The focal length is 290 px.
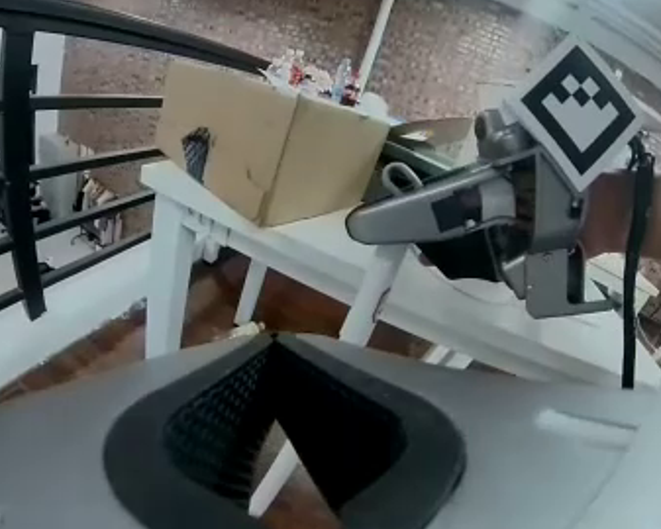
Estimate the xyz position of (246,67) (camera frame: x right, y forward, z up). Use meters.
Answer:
(-0.330, 1.015, 0.818)

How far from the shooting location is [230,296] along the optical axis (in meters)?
1.26

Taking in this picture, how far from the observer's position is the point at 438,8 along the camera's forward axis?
87.45 inches

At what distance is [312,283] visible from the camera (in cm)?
36.3

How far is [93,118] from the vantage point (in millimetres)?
3568

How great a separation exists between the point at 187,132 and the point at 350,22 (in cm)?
315.1

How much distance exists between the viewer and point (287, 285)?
58.70 inches

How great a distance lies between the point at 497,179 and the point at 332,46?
3.26 m

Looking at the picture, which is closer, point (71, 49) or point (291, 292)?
point (291, 292)

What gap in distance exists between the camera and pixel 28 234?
1.668 feet

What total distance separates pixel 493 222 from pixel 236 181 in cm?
23.4

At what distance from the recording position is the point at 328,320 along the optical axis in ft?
4.59

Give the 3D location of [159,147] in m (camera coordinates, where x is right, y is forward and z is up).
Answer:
(-0.242, 0.352, 0.161)

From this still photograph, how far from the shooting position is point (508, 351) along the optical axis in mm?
337

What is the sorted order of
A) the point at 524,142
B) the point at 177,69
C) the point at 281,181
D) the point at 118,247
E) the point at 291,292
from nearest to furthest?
the point at 524,142 < the point at 281,181 < the point at 177,69 < the point at 118,247 < the point at 291,292

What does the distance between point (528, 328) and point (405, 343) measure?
117.6 centimetres

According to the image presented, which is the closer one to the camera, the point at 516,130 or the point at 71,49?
the point at 516,130
